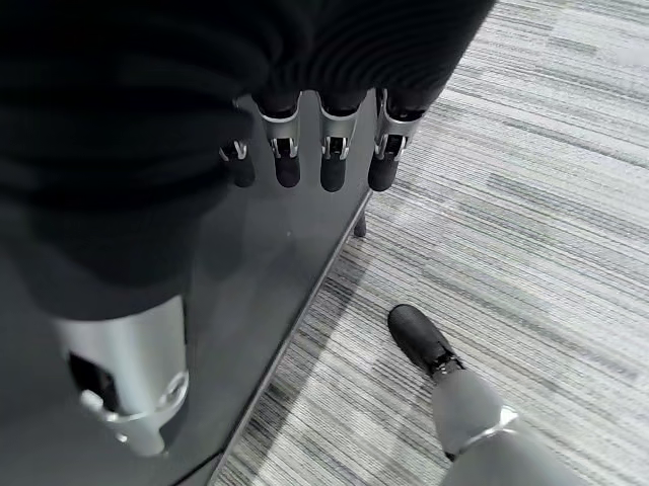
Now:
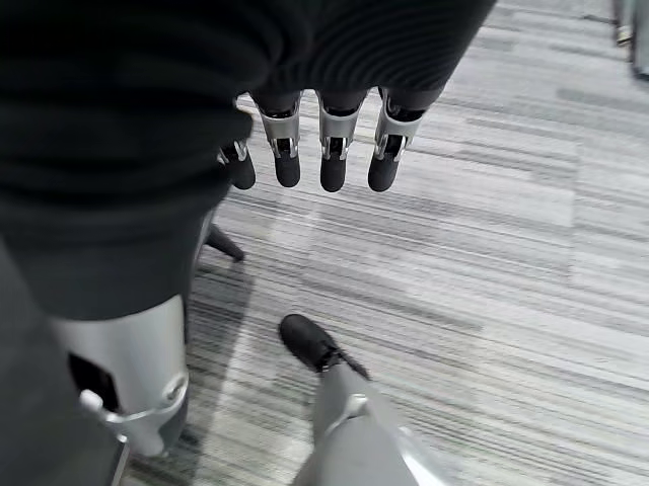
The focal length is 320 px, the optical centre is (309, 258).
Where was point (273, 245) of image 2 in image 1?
[397, 228]
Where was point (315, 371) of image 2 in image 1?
[422, 369]
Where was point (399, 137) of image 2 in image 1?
on the gripper
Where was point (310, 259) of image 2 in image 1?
[437, 251]
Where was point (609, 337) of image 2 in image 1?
out of view
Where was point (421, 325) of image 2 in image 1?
[557, 354]
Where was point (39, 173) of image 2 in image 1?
on the gripper
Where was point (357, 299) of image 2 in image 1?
[484, 306]
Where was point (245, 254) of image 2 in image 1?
[367, 232]
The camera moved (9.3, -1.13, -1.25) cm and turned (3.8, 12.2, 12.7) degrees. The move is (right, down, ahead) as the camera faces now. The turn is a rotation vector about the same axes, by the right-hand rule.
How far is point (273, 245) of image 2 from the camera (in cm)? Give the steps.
Match in image 1: (397, 228)
Lens distortion: small
Without the rotation = (397, 228) rotated by (-3.8, -12.2, -12.7) degrees = (321, 239)
Disparity in x = 321 - 273 = 48 px
Pixels from centre = 321 - 309 = 12 px
Depth = (focal length × move right - pixels from centre × move ahead) / disparity = (320 × 9.3 - 12 × (-1.25)) / 48 = (2976 - (-15)) / 48 = 2991 / 48 = 62.3 cm
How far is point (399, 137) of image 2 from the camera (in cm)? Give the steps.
Match in image 1: it moves with the camera, so can't triangulate
Depth ≈ 14.0 cm
